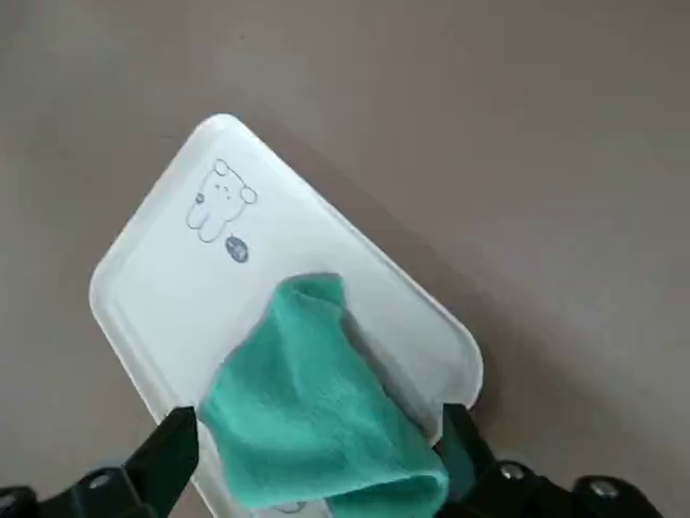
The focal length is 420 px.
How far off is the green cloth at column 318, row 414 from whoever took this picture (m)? 0.237
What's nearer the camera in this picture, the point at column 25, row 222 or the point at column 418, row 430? point at column 418, row 430
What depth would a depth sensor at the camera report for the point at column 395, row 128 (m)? 0.294
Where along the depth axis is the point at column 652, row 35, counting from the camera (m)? 0.237
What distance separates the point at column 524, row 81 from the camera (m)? 0.262
